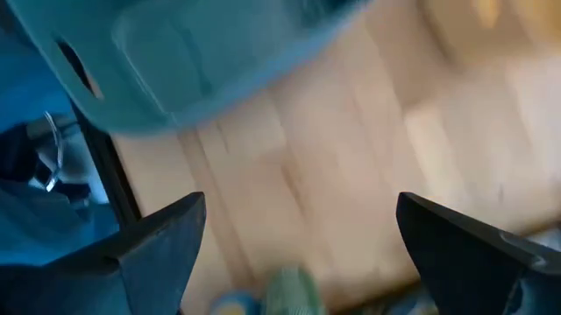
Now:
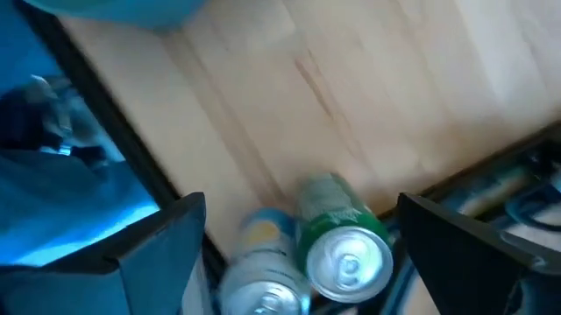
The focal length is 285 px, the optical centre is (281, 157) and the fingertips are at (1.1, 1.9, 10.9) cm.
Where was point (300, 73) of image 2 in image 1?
[283, 177]
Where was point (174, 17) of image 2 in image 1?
[194, 122]
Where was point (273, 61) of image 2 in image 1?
[264, 164]
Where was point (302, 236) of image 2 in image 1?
out of view
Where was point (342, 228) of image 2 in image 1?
out of view
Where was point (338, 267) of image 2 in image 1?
out of view
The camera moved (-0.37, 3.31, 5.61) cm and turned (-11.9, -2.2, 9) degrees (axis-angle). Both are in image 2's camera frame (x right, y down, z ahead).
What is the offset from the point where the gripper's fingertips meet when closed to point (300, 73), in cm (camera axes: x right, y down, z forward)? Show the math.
In image 1: (283, 177)
Lens distortion: small
With the camera's turn undone = (283, 177) rotated by (11.9, 2.2, -9) degrees = (292, 116)
Shift in y = 116 - 73 = 43 px
Pixels from centre = 116 - 157 = -41 px
Depth = (focal length * move down - pixels from centre * move ahead) / shift = (285 * 3.31 - (-41) * 5.61) / 43 = (943.35 - (-230.01)) / 43 = 1173.36 / 43 = 27.3 cm
Right of the camera = (x - centre x) * depth / focal length = (300 - 281) * 27.3 / 285 = 1.8 cm
Down from the camera = (y - centre y) * depth / focal length = (73 - 157) * 27.3 / 285 = -8.0 cm
From the fingertips = (right, down, depth) - fingertips = (1.8, -8.0, 27.3) - (1.1, 1.9, 10.9) = (0.7, -9.9, 16.4) cm
Would closing now pinch that exact spot? no
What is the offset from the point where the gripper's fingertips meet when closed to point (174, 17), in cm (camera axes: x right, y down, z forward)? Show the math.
In image 1: (194, 122)
Lens distortion: small
With the camera's turn undone = (194, 122) rotated by (11.9, 2.2, -9) degrees = (193, 74)
Shift in y = 74 - 17 = 57 px
Pixels from centre = 74 - 157 = -83 px
Depth = (focal length * move down - pixels from centre * move ahead) / shift = (285 * 3.31 - (-83) * 5.61) / 57 = (943.35 - (-465.63)) / 57 = 1408.98 / 57 = 24.7 cm
Right of the camera ≈ -9.3 cm
Down from the camera ≈ -12.3 cm
From the fingertips = (right, down, depth) - fingertips = (-9.3, -12.3, 24.7) - (1.1, 1.9, 10.9) = (-10.4, -14.2, 13.8) cm
Would closing now pinch that exact spot? no
